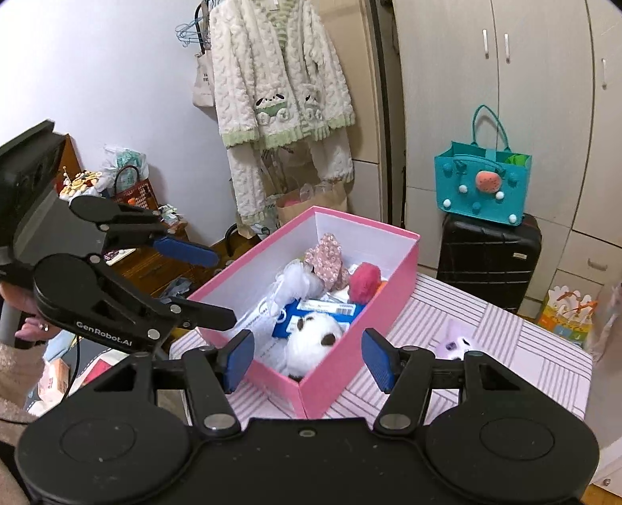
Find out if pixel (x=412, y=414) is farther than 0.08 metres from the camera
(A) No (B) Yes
A
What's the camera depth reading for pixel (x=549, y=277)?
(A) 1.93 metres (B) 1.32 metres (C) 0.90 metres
C
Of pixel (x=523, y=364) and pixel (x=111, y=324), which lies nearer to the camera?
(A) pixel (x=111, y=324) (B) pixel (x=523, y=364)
A
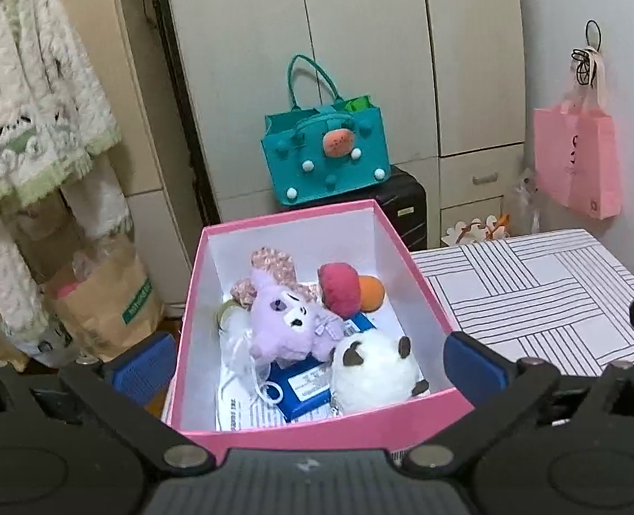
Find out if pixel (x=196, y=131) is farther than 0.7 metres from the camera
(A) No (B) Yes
B
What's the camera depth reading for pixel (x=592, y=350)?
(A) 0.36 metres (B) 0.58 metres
A
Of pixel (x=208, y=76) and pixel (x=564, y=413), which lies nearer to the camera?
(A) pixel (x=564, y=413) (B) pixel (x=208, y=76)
A
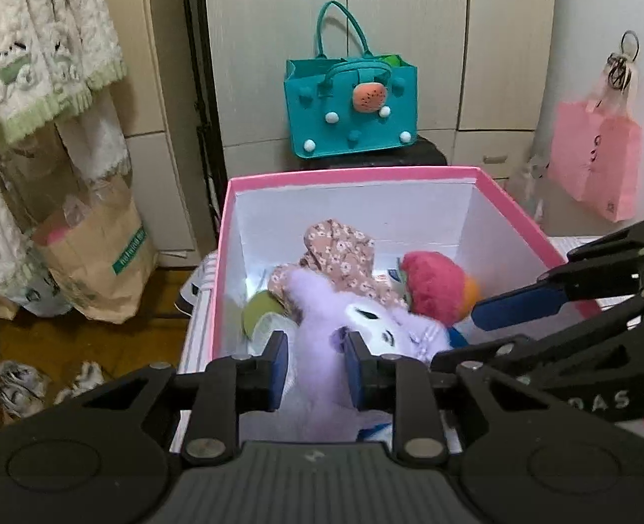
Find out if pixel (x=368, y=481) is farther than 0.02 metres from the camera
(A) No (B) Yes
B
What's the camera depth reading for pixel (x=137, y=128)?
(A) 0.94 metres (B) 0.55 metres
A
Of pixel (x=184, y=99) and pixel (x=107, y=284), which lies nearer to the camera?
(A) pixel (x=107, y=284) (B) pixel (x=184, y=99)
A
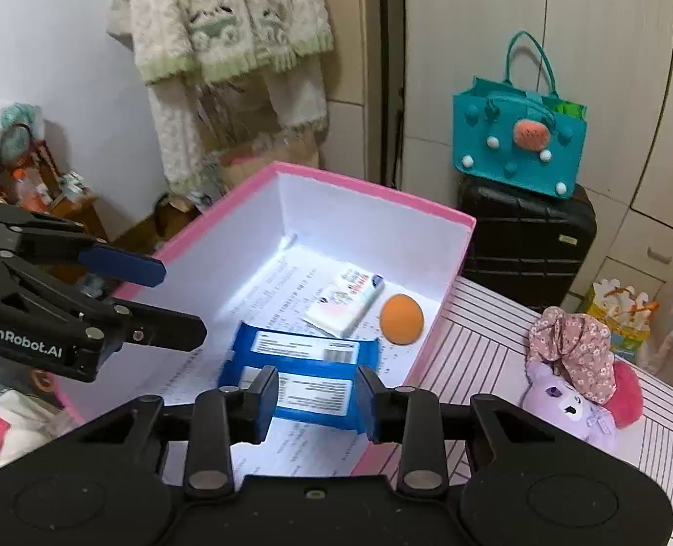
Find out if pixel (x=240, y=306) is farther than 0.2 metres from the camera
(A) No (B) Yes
B
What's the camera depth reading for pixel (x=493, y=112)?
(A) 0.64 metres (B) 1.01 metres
A
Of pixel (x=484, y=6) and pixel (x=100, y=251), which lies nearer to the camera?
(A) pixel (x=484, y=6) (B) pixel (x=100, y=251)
B
